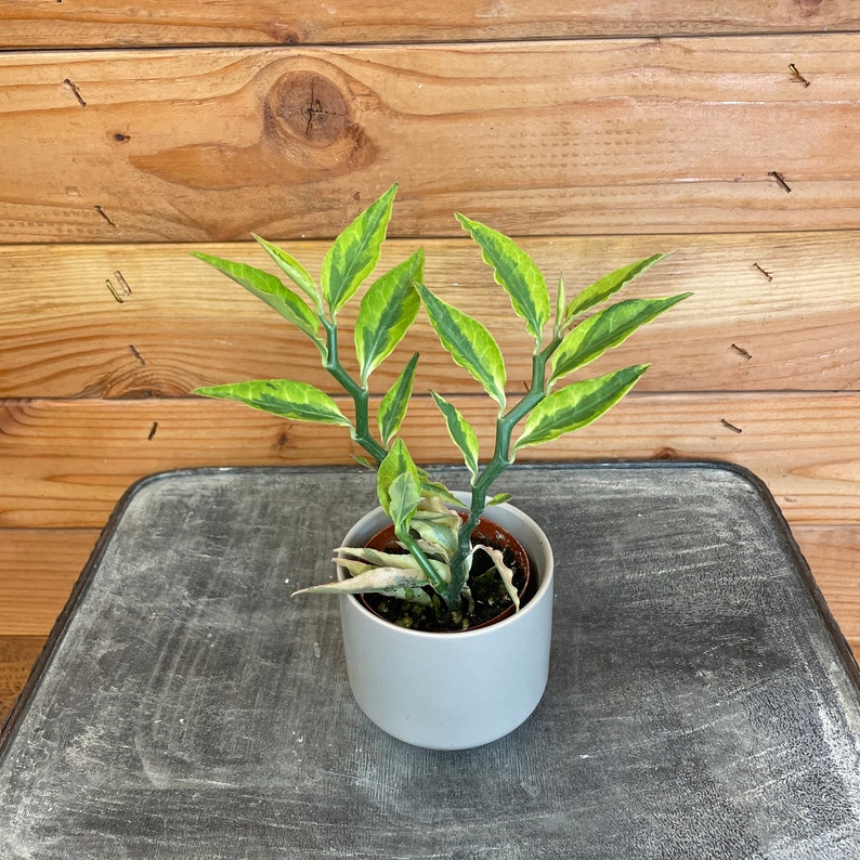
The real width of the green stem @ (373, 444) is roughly 0.7 centimeters.
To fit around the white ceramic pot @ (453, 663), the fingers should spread 9.7 centimeters.
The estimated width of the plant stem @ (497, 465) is 0.8 centimeters.
